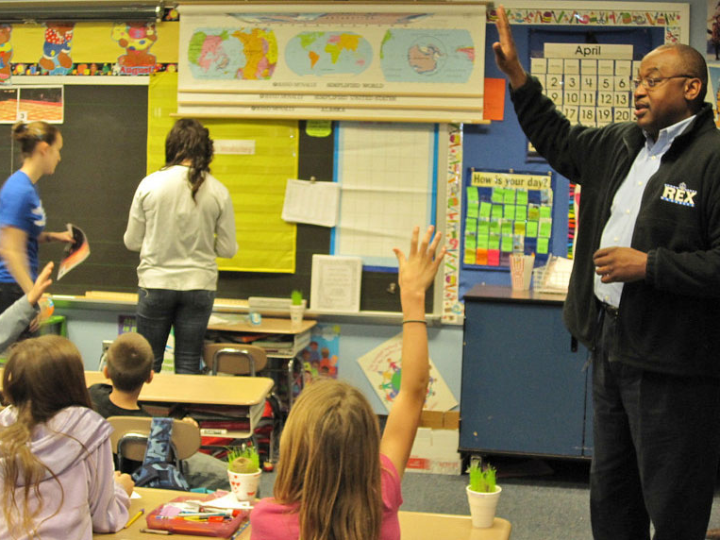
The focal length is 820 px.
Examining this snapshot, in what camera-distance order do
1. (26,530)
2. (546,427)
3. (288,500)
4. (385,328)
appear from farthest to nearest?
1. (385,328)
2. (546,427)
3. (26,530)
4. (288,500)

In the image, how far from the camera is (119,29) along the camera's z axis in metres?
5.04

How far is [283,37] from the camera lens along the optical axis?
4850mm

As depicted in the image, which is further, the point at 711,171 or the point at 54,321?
the point at 54,321

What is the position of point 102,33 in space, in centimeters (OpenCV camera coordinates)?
(-159, -146, 506)

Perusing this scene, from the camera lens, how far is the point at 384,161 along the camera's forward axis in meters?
4.82

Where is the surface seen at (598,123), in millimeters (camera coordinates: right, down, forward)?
(1357, -834, 4656)

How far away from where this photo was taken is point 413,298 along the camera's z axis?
154 cm

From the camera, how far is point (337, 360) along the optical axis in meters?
4.94

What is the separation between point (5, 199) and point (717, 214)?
291 centimetres

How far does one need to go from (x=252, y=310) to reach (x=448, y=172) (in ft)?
4.63

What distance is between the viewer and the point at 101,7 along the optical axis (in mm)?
5019

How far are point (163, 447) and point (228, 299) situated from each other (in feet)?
8.32

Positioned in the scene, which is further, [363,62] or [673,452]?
[363,62]

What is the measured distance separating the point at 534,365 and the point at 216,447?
1708 millimetres

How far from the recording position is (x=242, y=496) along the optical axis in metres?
2.13

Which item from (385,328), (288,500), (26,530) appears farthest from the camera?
(385,328)

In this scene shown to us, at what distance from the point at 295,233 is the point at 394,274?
647mm

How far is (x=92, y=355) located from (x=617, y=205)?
13.1ft

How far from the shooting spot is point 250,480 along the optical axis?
6.96ft

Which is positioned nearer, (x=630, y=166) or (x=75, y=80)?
(x=630, y=166)

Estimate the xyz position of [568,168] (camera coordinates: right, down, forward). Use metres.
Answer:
(0.58, -0.28, 2.28)

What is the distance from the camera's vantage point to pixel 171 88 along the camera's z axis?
5016 millimetres
